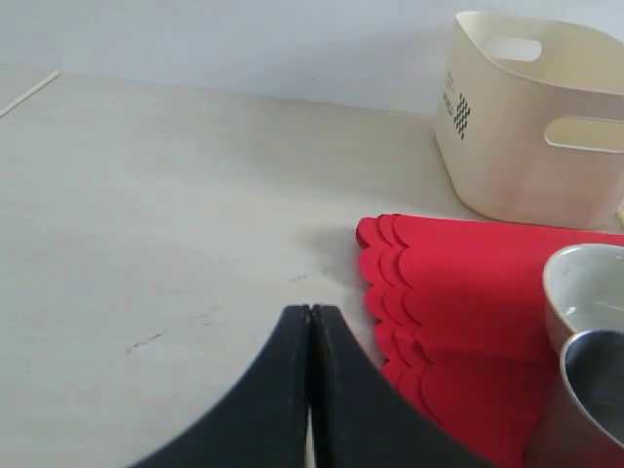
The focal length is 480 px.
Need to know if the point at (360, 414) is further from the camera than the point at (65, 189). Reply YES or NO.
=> NO.
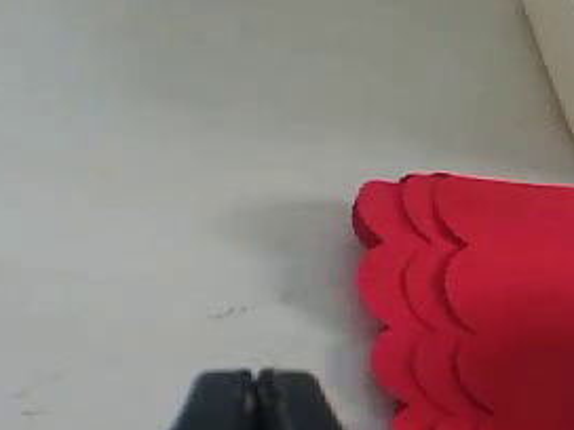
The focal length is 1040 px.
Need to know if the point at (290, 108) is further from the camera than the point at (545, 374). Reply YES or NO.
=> YES.
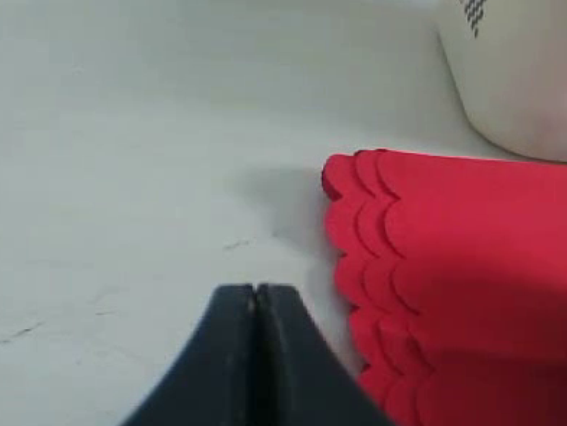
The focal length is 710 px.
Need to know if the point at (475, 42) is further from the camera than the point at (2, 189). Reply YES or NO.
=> YES.
